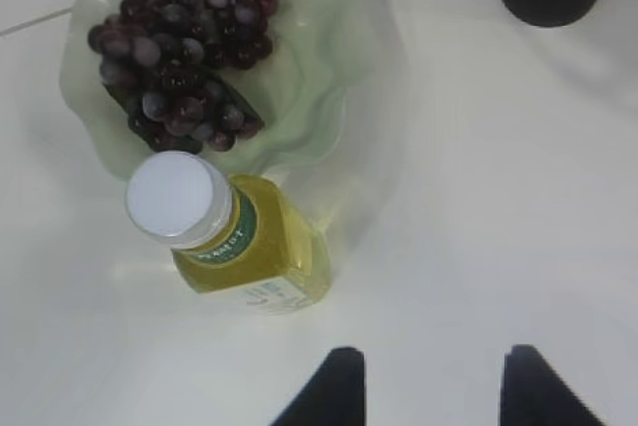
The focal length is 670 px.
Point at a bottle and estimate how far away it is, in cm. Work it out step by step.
Location: (239, 242)
Edges: (210, 291), (248, 176)
Size in pixels = √((248 − 210)² + (291 − 176)²) = 121 px
Real size ≈ 6.3 cm
Distance from the camera = focal length × real size ÷ size in pixels = 670 × 6.3 ÷ 121 = 34.9 cm
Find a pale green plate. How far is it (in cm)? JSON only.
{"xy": [300, 88], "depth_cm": 51.3}
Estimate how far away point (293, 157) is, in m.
0.468
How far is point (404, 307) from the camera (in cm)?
47.1
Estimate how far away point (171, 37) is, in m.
0.450
